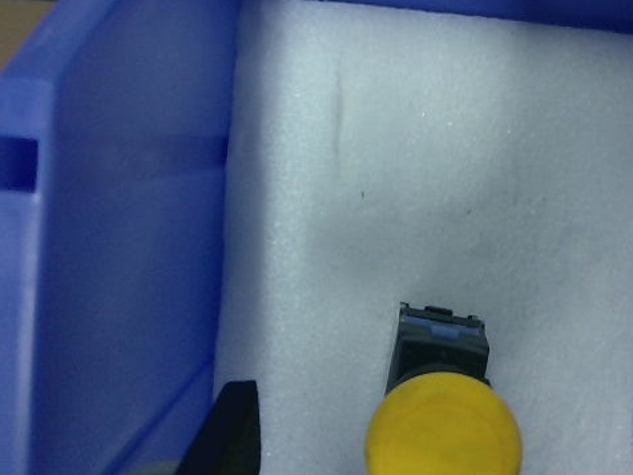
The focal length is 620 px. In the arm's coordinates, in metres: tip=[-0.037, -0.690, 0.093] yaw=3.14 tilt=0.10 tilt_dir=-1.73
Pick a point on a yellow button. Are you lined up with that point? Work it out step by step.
Yellow button: pixel (442, 434)
Where the gripper would land: (442, 395)
Gap right in the image ≈ -0.001 m
Gap up in the image ≈ -0.005 m
Image right, in the arm's axes = (cos(yaw), sin(yaw)) = (cos(3.14), sin(3.14)) = (-1.000, 0.002)
Image up, in the arm's axes = (-sin(yaw), cos(yaw)) = (-0.002, -1.000)
Move = gap right × image right + gap up × image up = -0.001 × (-1.000, 0.002) + (-0.005) × (-0.002, -1.000) = (0.001, 0.005) m
New position = tip + move = (-0.037, -0.690) + (0.001, 0.005) = (-0.036, -0.685) m
Distance to move = √(0.001² + 0.005²) = 0.005 m
Lined up (within 0.02 m)? 0.005 < 0.02, so yes
